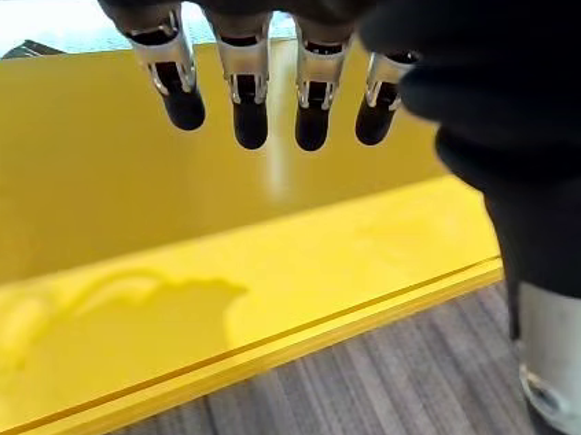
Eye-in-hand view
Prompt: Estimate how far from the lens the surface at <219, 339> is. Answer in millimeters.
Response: 392 millimeters

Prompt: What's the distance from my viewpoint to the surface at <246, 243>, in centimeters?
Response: 44.7 centimeters

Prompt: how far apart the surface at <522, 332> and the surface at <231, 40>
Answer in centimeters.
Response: 11.4 centimeters

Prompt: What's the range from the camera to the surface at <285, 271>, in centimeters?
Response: 43.9 centimeters

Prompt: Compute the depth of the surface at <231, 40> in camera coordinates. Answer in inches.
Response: 5.3 inches

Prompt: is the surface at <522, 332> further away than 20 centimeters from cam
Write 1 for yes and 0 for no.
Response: 0

